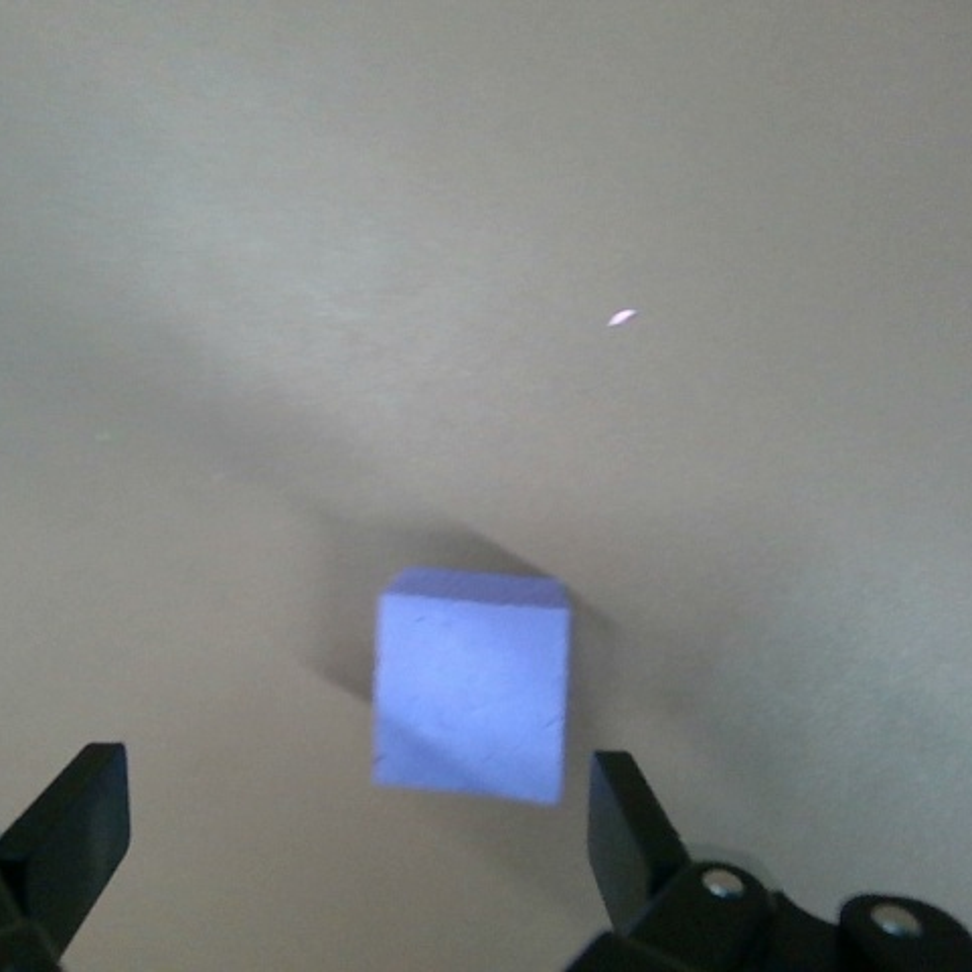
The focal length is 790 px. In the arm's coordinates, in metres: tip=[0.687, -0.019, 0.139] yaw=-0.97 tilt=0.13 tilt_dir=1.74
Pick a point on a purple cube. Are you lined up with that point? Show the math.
Purple cube: at (474, 685)
Where the gripper would land: (408, 680)
Offset right in the image ≈ 0.021 m
Offset up in the image ≈ -0.001 m
Image right, in the arm's axes = (cos(yaw), sin(yaw)) = (cos(-0.97), sin(-0.97)) = (0.565, -0.825)
Image up, in the arm's axes = (-sin(yaw), cos(yaw)) = (0.825, 0.565)
Move = offset right × image right + offset up × image up = 0.021 × (0.565, -0.825) + (-0.001) × (0.825, 0.565) = (0.011, -0.018) m
Goal = tip + move = (0.687, -0.019) + (0.011, -0.018) = (0.698, -0.037) m
Length of the move = √(0.011² + (-0.018)²) = 0.021 m
Lined up (within 0.02 m)? 0.021 ≥ 0.02, so no
